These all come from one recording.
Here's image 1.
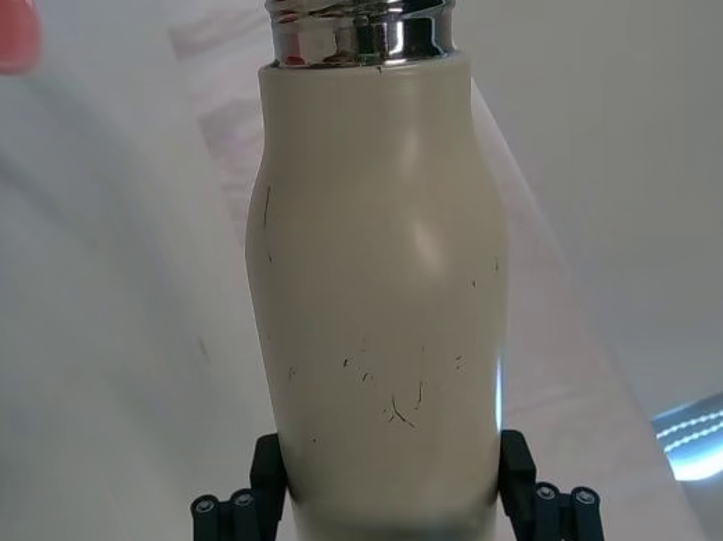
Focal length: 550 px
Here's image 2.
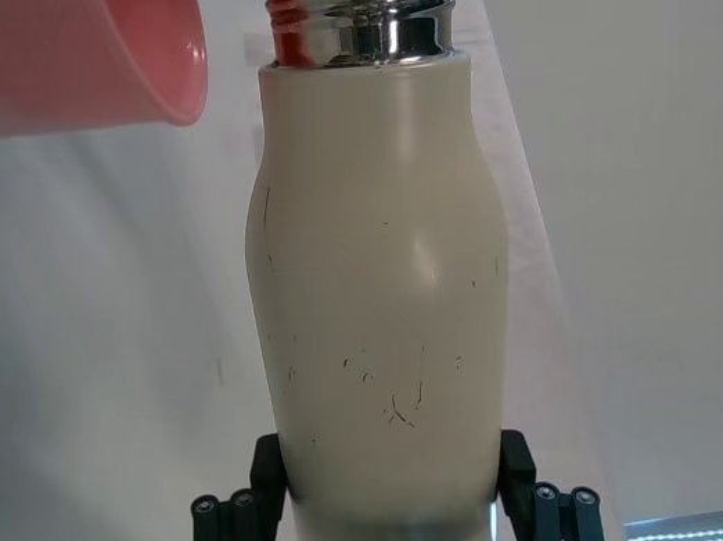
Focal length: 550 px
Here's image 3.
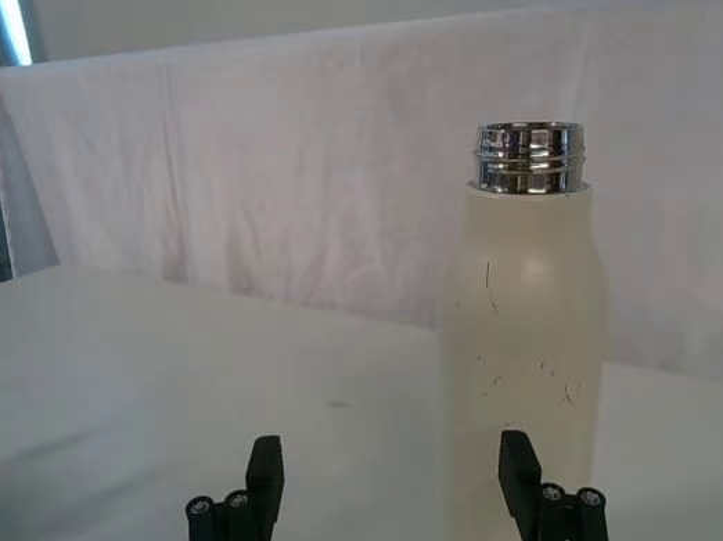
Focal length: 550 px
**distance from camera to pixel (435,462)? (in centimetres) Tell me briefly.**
36.8 cm, roughly.

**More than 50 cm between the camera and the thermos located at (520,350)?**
no

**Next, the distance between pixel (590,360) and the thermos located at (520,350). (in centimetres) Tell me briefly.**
Roughly 2.9 cm.

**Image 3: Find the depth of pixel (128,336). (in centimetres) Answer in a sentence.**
The depth is 60.7 cm.

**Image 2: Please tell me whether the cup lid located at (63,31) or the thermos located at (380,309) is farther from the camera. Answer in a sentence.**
The thermos is more distant.

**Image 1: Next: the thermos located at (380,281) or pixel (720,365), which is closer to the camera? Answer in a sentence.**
The thermos located at (380,281) is closer to the camera.

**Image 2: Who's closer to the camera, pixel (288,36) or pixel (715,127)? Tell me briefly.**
pixel (288,36)

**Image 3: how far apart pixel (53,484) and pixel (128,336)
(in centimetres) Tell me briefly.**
About 25.7 cm, straight-line.

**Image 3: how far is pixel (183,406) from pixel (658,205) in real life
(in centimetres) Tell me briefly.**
45.2 cm or so.

